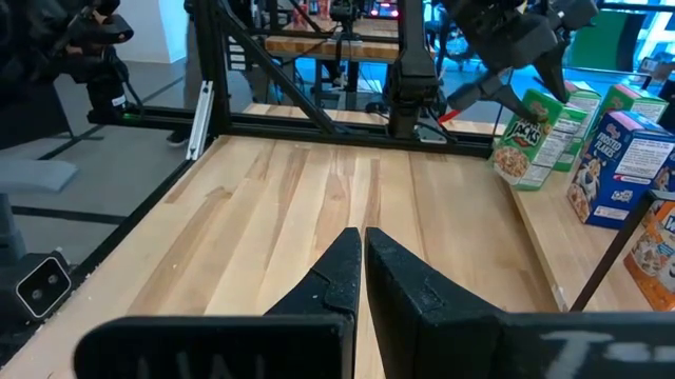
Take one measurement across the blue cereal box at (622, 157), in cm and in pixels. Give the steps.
Physical size ~ 12.9 cm
Endpoints: (584, 222), (646, 119)
Apparent size = sqrt((646 - 584)**2 + (222 - 119)**2) = 120 px
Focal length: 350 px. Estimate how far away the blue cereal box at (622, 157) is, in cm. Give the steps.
Distance from the camera = focal length * physical size / apparent size = 350 * 12.9 / 120 = 37.6 cm
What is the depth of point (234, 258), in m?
0.40
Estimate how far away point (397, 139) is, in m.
0.67
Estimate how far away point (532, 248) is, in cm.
44.4
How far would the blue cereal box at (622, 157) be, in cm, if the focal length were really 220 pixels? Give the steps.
Distance from the camera = focal length * physical size / apparent size = 220 * 12.9 / 120 = 23.6 cm
